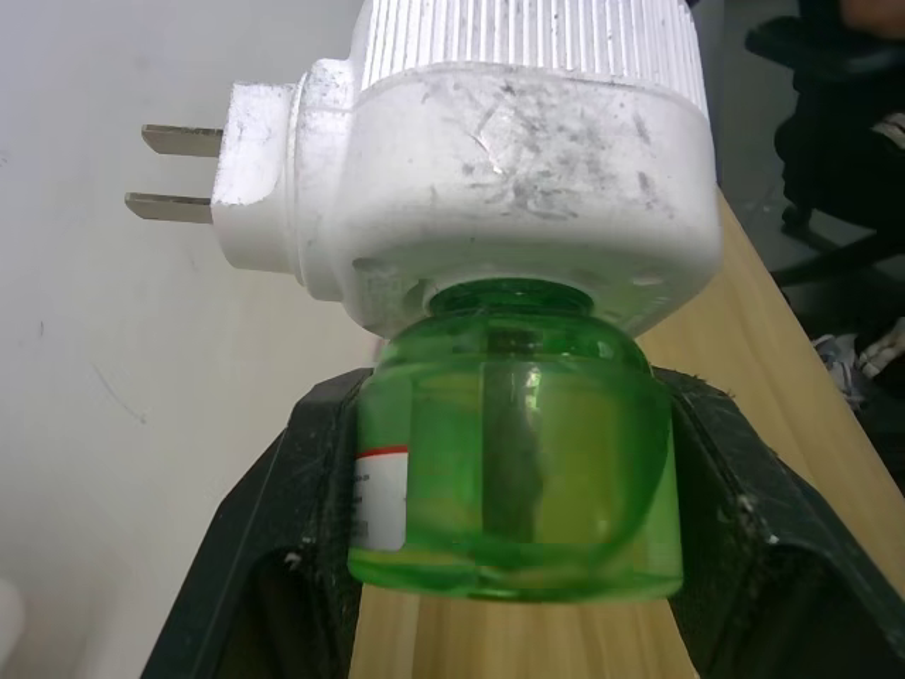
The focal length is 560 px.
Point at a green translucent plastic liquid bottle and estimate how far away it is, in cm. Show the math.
Pixel: (576, 444)
Edge pixels: (515, 280), (515, 599)
Size in pixels = 599 − 280 = 319 px
Actual size ≈ 3.7 cm
Depth = focal length × actual size / size in pixels = 560 × 3.7 / 319 = 6.5 cm
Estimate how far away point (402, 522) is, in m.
0.065
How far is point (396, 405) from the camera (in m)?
0.068
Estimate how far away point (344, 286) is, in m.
0.073
